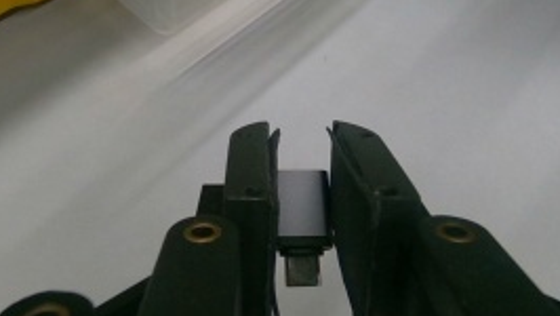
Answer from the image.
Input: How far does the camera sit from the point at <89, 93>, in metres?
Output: 0.186 metres
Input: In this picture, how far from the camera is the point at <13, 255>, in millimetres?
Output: 152 millimetres
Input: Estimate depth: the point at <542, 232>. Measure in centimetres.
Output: 18.2 centimetres
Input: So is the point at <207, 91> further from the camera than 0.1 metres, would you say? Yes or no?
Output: yes
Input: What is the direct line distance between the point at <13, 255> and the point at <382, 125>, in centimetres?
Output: 14.9 centimetres
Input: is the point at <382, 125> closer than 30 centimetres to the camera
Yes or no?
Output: yes
